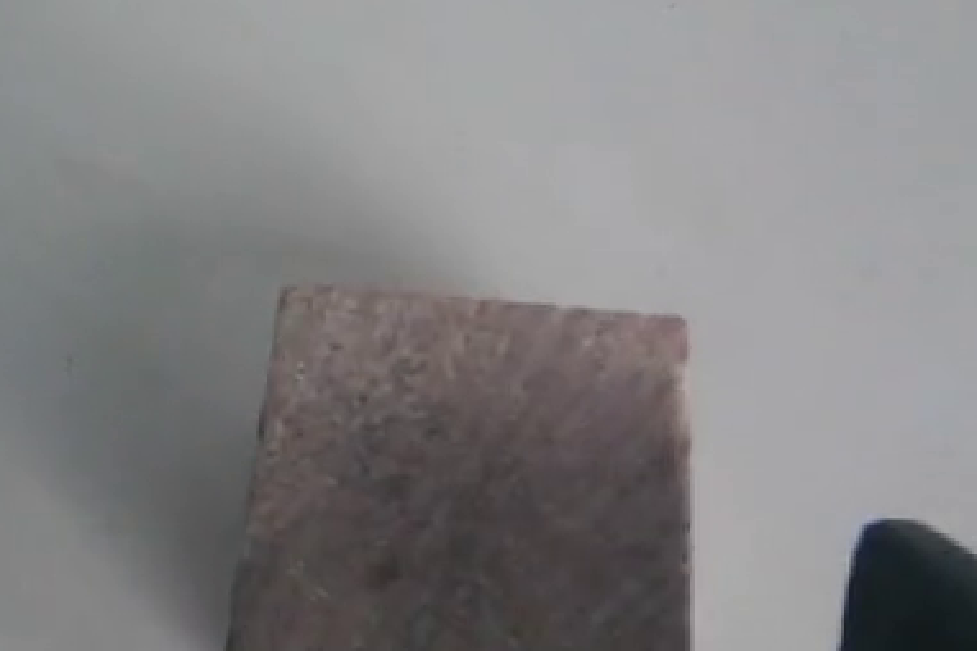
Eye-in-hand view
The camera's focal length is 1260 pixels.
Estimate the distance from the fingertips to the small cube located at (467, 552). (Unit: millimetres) The fingertips are 14 millimetres from the small cube located at (467, 552).
